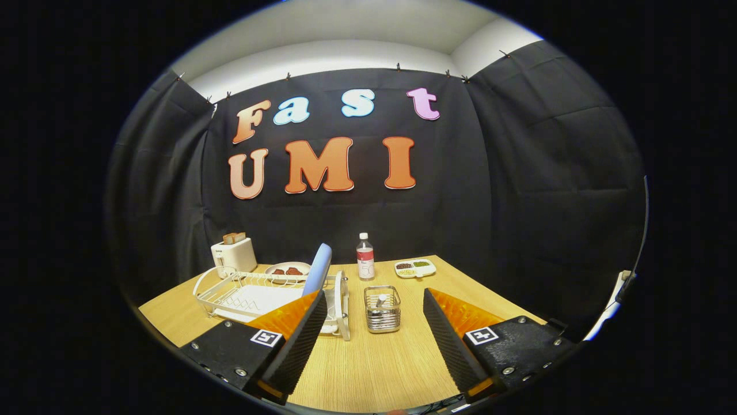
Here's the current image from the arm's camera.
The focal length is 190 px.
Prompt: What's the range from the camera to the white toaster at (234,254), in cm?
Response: 55.0 cm

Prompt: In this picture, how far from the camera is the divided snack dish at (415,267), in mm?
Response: 658 mm

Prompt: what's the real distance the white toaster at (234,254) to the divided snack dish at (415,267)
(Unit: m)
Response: 0.687 m

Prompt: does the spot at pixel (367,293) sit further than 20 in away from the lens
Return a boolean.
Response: false

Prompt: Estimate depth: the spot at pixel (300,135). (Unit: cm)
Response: 84.0 cm

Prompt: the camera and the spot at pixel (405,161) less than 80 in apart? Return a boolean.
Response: true

